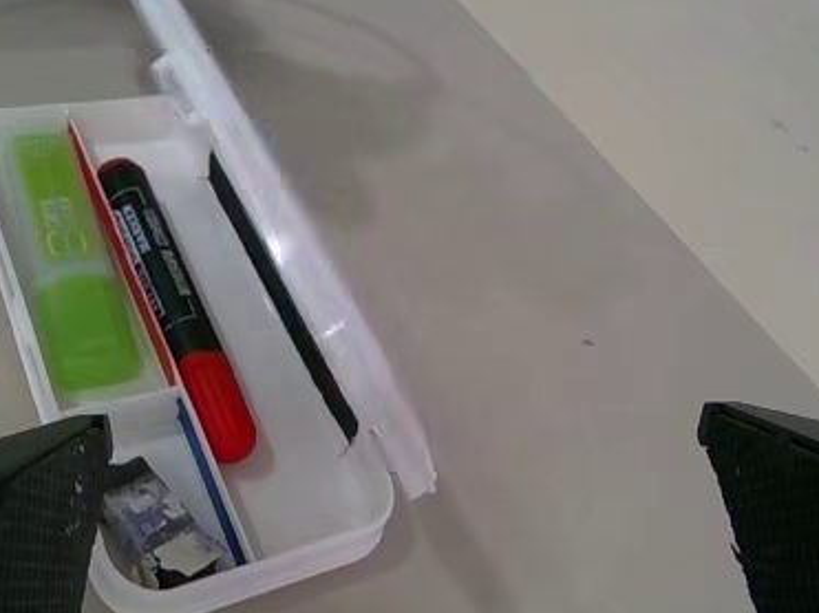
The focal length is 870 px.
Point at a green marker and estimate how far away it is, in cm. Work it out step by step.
Pixel: (78, 298)
Edge pixels: (31, 267), (107, 251)
Span in the image = √((107 − 31)² + (267 − 251)²) = 78 px
Real span ≈ 2.5 cm
Distance = focal length × real span ÷ span in the image = 870 × 2.5 ÷ 78 = 27.9 cm
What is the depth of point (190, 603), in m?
0.226
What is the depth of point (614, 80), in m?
0.474
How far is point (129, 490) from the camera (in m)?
0.242
